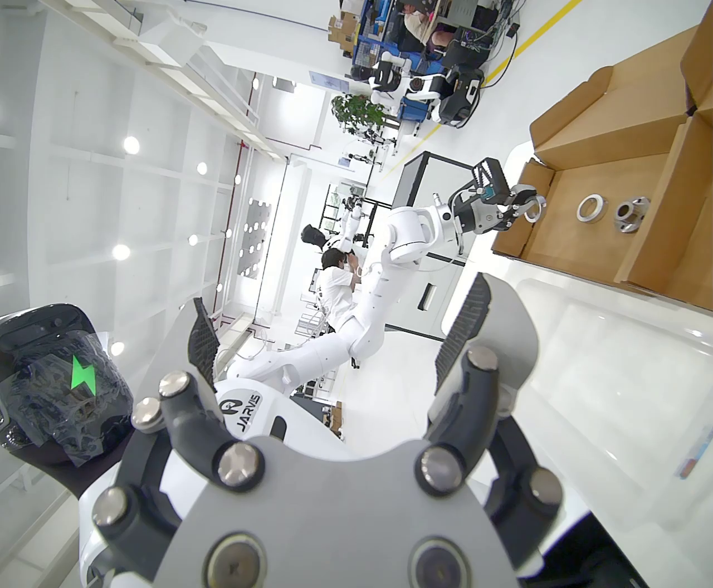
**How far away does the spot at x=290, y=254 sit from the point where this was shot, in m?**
Its depth is about 6.480 m.

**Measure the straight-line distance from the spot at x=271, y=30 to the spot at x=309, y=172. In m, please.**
Roughly 2.930 m in a straight line.

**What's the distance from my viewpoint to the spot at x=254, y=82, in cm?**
The depth is 526.9 cm.

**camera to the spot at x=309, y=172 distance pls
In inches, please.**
Depth: 240.3 in.

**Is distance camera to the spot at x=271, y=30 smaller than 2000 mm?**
nope

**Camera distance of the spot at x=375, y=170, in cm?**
The camera is 571.4 cm from the spot at x=375, y=170.

